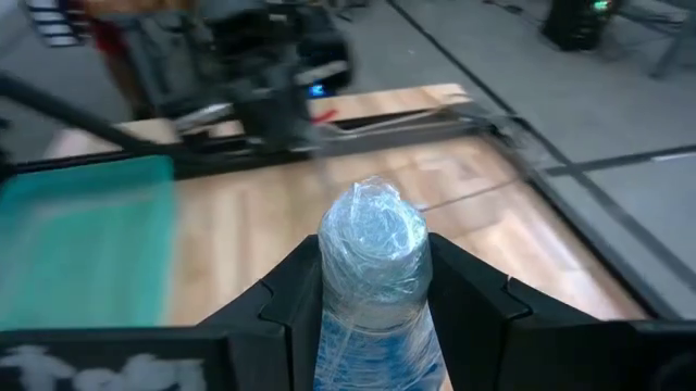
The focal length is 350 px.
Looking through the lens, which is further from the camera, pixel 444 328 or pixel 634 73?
pixel 634 73

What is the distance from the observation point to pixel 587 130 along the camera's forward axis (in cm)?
205.1

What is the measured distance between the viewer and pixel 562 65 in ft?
8.708

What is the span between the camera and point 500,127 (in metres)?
0.582

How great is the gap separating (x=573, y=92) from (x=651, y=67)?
819 millimetres

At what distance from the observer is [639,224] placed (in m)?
1.540

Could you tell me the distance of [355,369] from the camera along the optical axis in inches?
4.14

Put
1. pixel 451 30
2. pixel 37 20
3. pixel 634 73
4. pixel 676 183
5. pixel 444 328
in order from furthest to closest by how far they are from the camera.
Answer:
1. pixel 451 30
2. pixel 634 73
3. pixel 676 183
4. pixel 37 20
5. pixel 444 328

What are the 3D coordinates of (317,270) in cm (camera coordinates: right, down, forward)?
(-0.7, 1.9, 8.5)

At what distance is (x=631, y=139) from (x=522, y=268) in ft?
7.030

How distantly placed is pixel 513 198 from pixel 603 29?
314.3 cm

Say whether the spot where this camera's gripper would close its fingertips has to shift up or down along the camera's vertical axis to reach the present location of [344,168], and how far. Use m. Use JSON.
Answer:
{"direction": "up", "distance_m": 0.055}

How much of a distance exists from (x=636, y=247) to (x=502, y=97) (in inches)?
48.88

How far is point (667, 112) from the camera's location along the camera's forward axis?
217.5 cm

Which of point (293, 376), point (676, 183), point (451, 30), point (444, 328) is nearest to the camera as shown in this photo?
point (293, 376)

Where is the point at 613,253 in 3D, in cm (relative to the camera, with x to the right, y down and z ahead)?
(31.5, 7.2, 41.1)

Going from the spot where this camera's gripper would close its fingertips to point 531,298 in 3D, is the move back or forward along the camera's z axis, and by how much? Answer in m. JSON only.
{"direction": "back", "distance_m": 0.042}

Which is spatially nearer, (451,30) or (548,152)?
(548,152)

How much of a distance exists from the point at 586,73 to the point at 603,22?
0.504 metres

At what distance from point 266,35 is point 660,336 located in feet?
1.140

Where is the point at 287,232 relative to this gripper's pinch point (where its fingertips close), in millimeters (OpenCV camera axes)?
(-86, 34, 352)

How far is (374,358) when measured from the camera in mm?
104

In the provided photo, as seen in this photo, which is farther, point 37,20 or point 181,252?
point 37,20

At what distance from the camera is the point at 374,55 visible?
9.213 feet

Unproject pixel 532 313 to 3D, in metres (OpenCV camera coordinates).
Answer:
(0.033, 0.021, 0.061)

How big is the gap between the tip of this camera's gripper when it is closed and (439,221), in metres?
0.379

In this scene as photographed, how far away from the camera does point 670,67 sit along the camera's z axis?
252.5 centimetres
